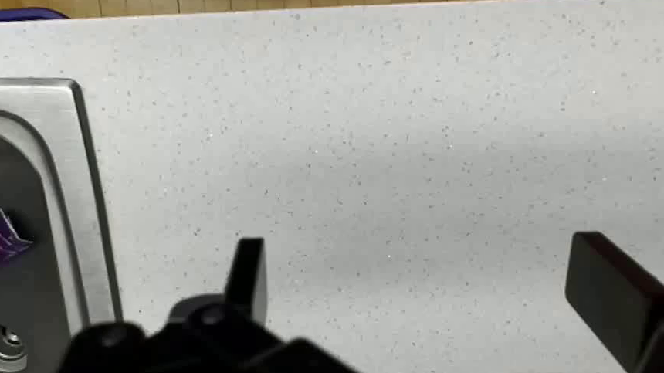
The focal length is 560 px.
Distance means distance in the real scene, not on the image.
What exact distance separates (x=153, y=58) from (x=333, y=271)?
8.53 inches

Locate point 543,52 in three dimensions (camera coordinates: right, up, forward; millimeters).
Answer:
(151, 95, 409)

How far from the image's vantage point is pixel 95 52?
41.3cm

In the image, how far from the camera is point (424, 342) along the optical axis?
0.48 meters

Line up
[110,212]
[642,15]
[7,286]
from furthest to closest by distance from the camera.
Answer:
[7,286], [110,212], [642,15]

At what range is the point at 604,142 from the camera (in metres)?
0.43

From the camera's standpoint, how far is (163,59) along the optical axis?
16.30 inches

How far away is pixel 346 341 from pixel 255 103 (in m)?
0.21

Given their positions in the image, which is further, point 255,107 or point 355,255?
point 355,255

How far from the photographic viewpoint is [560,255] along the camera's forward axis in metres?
0.45

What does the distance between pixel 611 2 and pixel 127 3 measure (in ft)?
3.58

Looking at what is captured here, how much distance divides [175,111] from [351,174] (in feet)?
0.47

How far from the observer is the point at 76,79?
1.376 feet

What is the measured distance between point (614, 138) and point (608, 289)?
32.5cm

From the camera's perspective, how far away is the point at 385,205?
443 mm

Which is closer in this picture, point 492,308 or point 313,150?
point 313,150

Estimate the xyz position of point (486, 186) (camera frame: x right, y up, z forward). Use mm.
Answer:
(118, 0, 437)

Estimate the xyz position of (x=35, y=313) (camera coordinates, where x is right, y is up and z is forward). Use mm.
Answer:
(-334, -144, 621)

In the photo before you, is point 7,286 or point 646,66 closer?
point 646,66

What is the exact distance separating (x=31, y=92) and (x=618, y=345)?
1.384 ft

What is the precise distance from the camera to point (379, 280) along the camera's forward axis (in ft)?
1.51

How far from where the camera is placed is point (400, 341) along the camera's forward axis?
0.48m

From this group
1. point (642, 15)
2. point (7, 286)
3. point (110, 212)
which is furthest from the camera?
point (7, 286)
